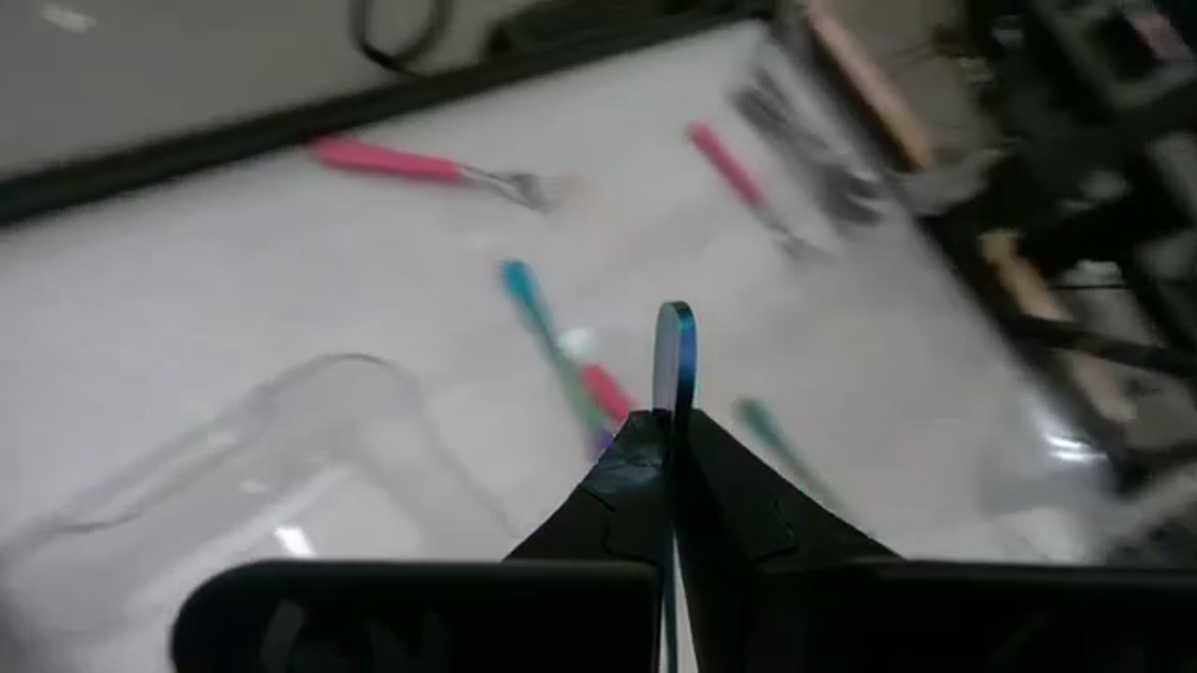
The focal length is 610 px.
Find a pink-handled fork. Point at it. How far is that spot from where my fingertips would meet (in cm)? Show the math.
Where the fingertips would meet: pixel (659, 448), depth ~ 11.0 cm
Pink-handled fork: pixel (343, 152), depth ~ 39.6 cm
Ahead = object depth - fingertip depth = 39.6 - 11.0 = 28.6 cm
Right of the fingertips ~ -18.1 cm
Down from the fingertips ~ -14.4 cm
Straight-line distance = sqrt(ahead**2 + right**2 + down**2) = sqrt(28.6**2 + (-18.1)**2 + (-14.4)**2) = 36.8 cm
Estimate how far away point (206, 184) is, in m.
0.353
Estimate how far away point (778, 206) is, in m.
0.619
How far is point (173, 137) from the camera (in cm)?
34.6
